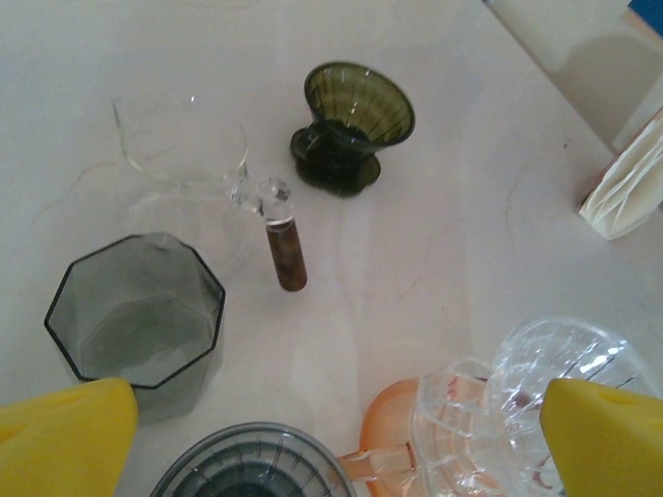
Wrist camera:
[request] which one's farther from the fingertips, the smoky ribbed bowl at (250, 464) or the green dripper?
[reply] the green dripper
[request] Which one, the grey octagonal tumbler or the brown rod-like handle, is farther from the gripper's fingertips?
[reply] the grey octagonal tumbler
[request] Which way along the image's horizontal axis does the orange translucent server need to go to meet the grey octagonal tumbler? Reply with left or right.
[reply] left
[request] What depth direction, closer to the camera or farther from it, takes the green dripper to the orange translucent server?
[reply] closer
[request] To move away from the orange translucent server, should the gripper go up or down in the image?
[reply] up
